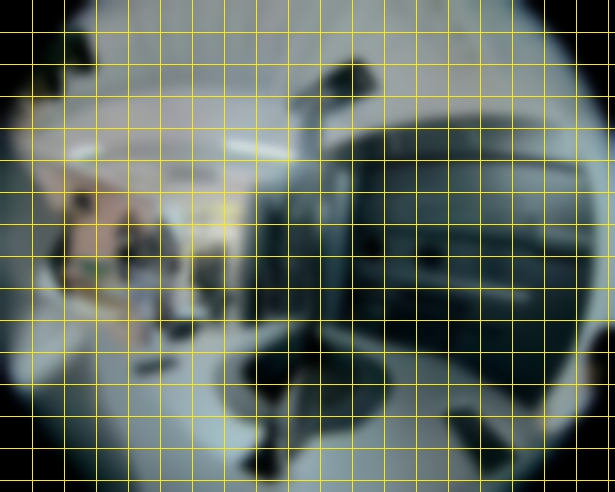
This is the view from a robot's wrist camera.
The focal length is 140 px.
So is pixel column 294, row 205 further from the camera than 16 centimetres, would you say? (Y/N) Y
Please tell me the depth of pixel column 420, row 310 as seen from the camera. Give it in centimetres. Approx. 12.7 centimetres
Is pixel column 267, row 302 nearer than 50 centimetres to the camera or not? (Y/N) Y
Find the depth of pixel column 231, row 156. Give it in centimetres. Approx. 238.2 centimetres
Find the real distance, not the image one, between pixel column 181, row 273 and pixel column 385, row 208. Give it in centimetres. Approx. 503.0 centimetres
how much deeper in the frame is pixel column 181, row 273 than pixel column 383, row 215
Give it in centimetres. Approx. 323.7 centimetres
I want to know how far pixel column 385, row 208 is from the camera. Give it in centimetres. Approx. 16.6 centimetres
